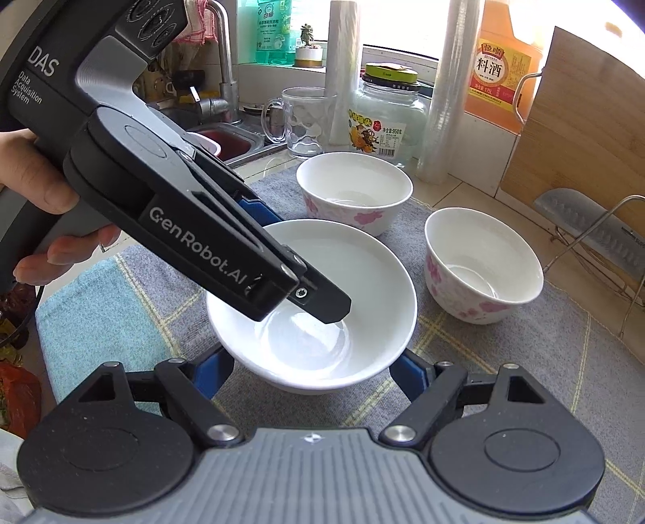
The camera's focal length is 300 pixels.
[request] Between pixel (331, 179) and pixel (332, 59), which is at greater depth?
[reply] Probably pixel (332, 59).
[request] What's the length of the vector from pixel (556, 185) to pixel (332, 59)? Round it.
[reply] The distance is about 35 cm.
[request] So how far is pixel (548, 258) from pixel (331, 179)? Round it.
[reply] The distance is about 29 cm.
